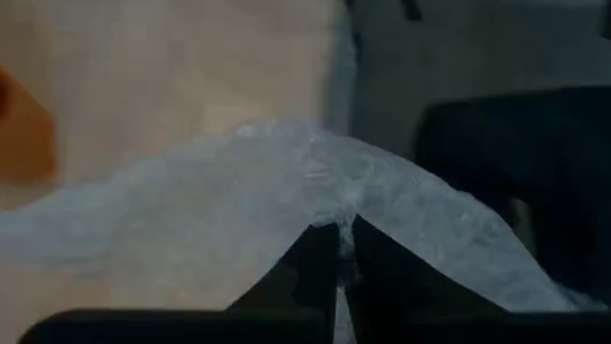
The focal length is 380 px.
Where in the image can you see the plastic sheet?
(273, 187)

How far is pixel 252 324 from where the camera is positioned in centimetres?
3.4

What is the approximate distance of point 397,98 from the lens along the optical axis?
1.280 meters

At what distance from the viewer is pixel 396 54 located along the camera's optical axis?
134.0 centimetres

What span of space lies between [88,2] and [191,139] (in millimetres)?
225

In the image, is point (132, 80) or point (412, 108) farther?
point (412, 108)

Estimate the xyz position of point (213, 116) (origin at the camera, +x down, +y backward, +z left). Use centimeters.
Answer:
(-5.8, -39.1, 9.5)

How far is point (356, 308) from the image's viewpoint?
8.7 cm

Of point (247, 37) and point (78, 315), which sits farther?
point (247, 37)

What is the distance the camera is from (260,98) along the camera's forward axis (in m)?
0.403

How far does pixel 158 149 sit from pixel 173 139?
0.017m

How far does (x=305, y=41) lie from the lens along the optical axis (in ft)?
1.431

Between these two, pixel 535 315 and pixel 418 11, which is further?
pixel 418 11

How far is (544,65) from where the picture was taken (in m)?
1.366

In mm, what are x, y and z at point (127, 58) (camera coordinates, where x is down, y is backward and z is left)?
(-125, -413, 196)

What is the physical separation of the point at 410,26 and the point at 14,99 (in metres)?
1.331

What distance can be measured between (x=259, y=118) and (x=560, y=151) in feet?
1.565

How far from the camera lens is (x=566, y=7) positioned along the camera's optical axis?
57.80 inches
